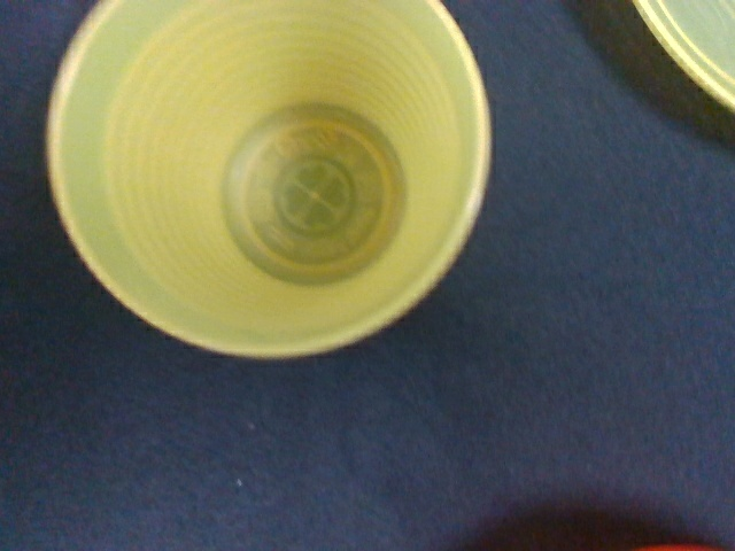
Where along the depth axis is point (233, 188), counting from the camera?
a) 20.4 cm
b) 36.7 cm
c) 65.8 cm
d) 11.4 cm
a
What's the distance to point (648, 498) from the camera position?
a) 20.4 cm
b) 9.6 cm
a
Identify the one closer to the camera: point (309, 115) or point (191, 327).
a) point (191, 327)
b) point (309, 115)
a
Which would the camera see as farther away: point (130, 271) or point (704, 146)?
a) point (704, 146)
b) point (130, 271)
a
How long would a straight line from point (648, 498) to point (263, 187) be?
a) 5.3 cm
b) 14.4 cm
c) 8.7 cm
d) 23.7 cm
b
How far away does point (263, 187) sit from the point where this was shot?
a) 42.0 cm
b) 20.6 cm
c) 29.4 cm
b
